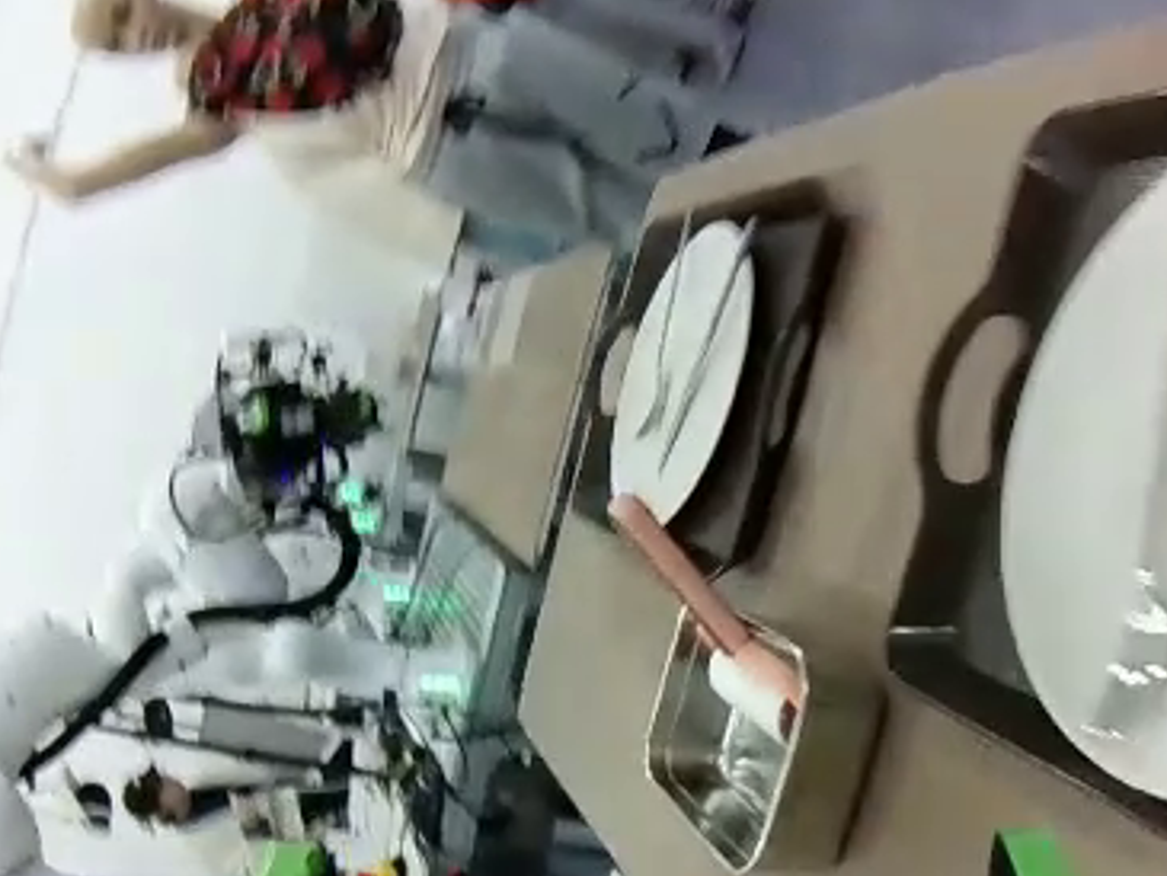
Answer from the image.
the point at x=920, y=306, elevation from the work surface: 0.000 m
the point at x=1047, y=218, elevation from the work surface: 0.016 m
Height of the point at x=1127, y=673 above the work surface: 0.016 m
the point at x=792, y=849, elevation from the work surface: 0.036 m
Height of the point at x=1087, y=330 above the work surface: 0.022 m
